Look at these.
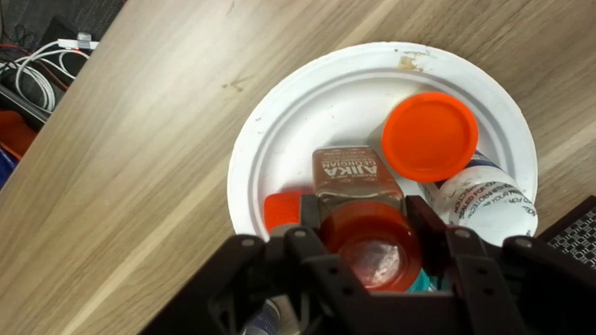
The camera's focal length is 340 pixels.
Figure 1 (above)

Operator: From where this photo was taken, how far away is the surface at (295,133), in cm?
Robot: 24.6cm
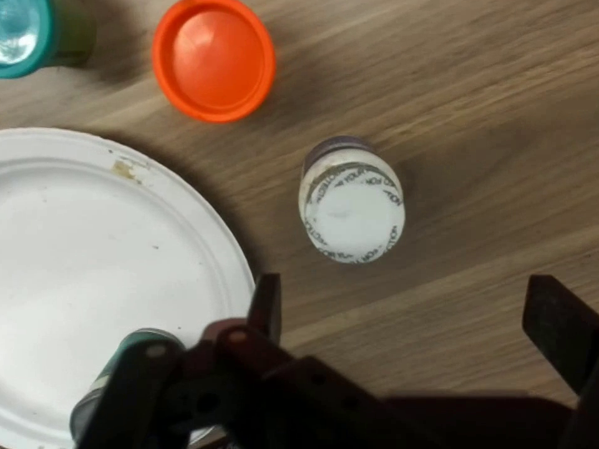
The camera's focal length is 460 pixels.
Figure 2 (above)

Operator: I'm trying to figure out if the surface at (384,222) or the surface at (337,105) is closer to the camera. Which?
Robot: the surface at (384,222)
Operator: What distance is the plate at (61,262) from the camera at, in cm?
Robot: 27.7cm
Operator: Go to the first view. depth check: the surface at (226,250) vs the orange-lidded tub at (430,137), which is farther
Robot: the orange-lidded tub at (430,137)
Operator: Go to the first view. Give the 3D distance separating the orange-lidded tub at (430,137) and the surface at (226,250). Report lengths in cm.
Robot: 13.2cm
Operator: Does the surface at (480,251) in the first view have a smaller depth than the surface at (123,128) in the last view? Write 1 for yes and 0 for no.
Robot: 1
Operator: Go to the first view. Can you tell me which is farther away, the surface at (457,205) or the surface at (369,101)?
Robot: the surface at (369,101)
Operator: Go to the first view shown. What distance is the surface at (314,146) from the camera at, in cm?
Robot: 25.2cm
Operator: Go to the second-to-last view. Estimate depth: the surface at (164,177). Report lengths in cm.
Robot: 27.6cm
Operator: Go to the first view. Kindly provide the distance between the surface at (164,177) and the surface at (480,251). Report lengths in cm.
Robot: 23.6cm
